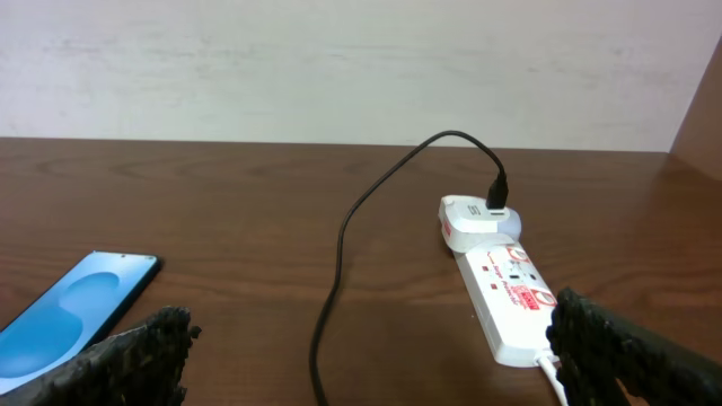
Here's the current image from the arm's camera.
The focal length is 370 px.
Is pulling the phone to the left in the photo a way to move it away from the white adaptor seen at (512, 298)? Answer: yes
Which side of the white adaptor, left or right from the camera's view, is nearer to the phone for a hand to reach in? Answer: left
